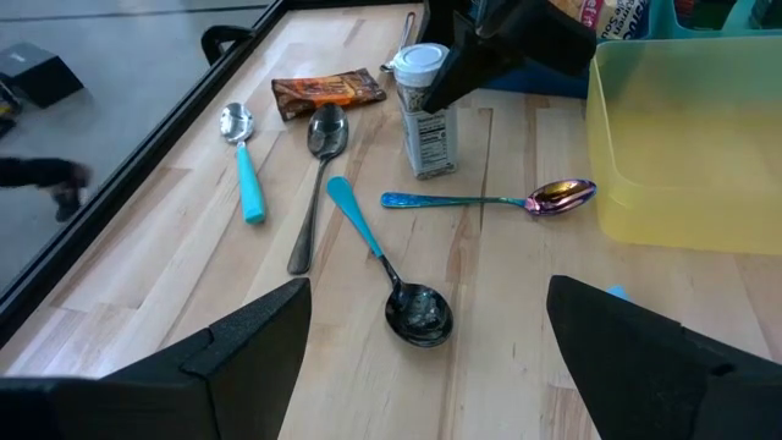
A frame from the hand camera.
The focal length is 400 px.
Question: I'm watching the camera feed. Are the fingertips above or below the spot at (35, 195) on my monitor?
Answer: Below.

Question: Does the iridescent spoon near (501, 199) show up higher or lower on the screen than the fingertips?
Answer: Higher.

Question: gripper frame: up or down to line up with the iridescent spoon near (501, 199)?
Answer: Down.

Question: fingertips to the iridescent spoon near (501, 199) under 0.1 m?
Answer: No.

